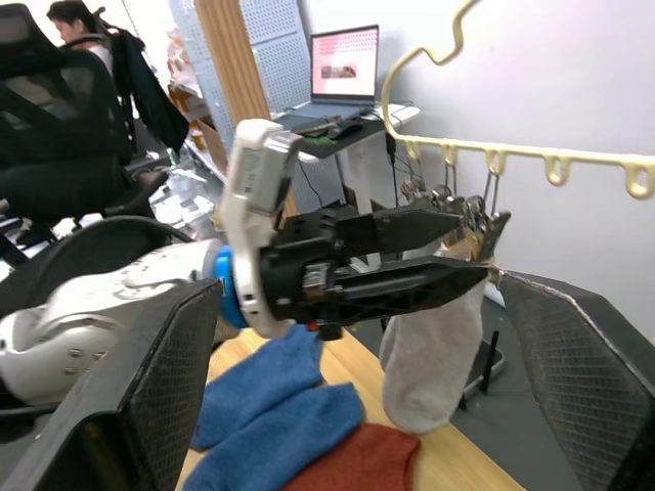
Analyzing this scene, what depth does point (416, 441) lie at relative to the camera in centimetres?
34.1

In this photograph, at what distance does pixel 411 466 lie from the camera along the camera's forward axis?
0.330 metres

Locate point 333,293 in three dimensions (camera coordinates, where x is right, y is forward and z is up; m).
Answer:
(0.003, 0.189, -0.023)

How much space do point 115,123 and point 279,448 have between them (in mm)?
1267

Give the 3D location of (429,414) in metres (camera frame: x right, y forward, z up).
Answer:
(0.087, 0.339, -0.146)

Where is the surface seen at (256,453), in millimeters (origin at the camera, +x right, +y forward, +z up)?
(-63, 354, -187)

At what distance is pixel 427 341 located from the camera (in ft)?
0.972

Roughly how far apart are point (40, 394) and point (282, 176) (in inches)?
7.01

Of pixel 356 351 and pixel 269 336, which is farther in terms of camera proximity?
pixel 356 351

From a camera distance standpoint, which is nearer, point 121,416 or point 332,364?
point 121,416

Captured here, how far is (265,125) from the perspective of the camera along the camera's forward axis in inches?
7.57

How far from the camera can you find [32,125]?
1169 mm

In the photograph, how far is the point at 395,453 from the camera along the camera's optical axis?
33.7cm

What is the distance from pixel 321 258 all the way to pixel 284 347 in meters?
0.280

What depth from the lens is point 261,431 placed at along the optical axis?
37.2 cm

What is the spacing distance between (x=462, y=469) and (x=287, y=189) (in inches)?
10.97

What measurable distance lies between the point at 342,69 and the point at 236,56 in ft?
3.464

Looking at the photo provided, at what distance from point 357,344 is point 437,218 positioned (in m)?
0.255

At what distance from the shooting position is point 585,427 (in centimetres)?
7.1

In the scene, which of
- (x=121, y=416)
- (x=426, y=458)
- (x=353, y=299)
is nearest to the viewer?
(x=121, y=416)

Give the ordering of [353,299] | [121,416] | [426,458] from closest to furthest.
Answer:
[121,416] < [353,299] < [426,458]

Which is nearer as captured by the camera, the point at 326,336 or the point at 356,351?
the point at 326,336

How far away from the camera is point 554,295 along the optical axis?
82 mm
